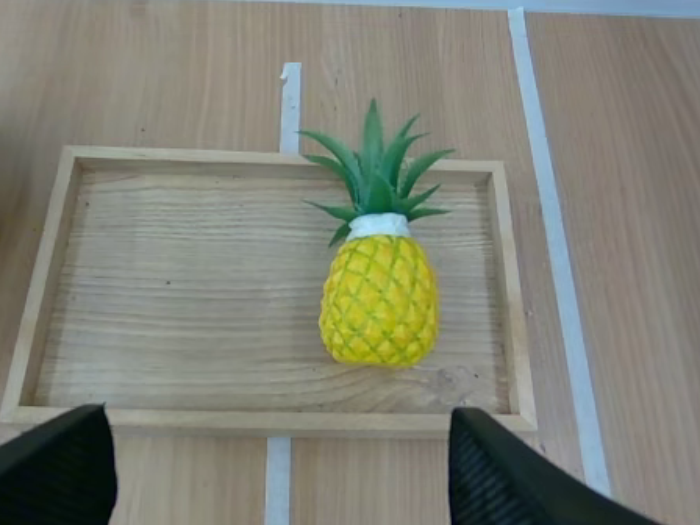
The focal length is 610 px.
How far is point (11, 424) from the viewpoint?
0.293m

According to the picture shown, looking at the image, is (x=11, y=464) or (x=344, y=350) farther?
(x=344, y=350)

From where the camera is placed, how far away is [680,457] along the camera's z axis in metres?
0.320

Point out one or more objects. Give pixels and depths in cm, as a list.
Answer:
- tray (182, 300): 33.5 cm
- pineapple (377, 291): 28.1 cm

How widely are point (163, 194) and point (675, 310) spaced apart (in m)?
0.311

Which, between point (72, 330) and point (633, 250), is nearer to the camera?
point (72, 330)

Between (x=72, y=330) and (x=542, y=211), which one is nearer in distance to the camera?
(x=72, y=330)

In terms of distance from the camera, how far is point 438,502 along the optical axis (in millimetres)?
305

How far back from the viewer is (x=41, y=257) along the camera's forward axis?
1.067ft

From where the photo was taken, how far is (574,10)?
0.453 metres

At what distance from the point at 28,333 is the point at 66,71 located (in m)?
0.196

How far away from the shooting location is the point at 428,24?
0.442 m

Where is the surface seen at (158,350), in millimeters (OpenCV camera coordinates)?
(-102, 47, 323)

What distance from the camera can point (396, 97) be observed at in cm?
41.2

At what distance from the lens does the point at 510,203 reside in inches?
13.91

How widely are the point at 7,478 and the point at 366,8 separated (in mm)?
425

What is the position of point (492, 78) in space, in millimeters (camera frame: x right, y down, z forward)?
(99, -128, 423)

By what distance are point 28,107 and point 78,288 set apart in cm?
14.3
